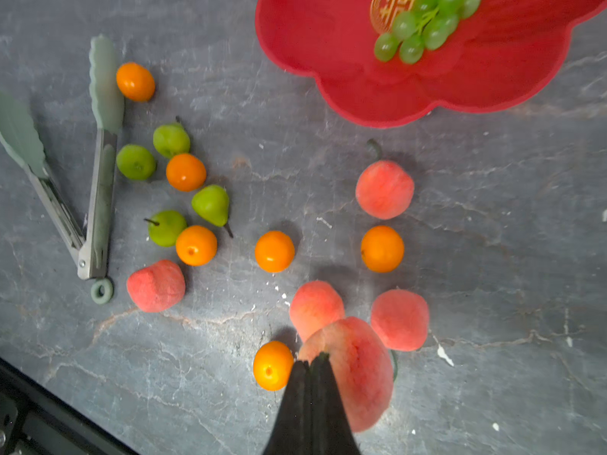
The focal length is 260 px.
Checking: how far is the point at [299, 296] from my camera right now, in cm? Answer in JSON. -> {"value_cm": 19.1}
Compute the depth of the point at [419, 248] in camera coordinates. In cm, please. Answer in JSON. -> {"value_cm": 20.7}
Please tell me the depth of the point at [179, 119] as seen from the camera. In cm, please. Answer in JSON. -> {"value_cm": 26.8}
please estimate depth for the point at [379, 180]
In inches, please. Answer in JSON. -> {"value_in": 7.1}
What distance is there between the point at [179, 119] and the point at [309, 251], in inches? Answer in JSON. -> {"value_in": 7.3}
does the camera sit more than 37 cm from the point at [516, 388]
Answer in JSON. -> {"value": false}
